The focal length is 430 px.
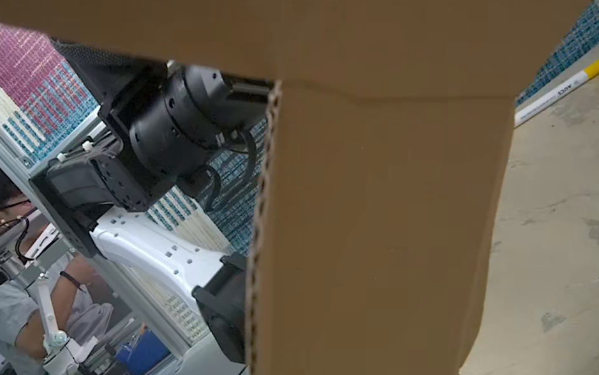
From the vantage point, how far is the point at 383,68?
91 millimetres

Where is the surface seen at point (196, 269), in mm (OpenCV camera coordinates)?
(-112, 83, 446)

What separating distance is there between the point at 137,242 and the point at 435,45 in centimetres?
44.6

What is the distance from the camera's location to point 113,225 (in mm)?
504

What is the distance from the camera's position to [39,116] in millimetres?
691

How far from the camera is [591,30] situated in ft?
2.442

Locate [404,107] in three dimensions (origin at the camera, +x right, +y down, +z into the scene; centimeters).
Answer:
(2.3, -1.6, 10.3)

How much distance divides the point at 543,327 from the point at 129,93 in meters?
0.344

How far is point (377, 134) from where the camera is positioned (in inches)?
3.80

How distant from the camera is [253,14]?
0.218 ft

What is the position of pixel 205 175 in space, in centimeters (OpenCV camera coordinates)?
(-7.3, -0.7, 32.4)

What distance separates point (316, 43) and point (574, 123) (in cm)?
56.9

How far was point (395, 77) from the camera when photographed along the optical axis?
96 millimetres

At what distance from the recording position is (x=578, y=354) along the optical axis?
11.84 inches

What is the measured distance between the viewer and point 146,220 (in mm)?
504
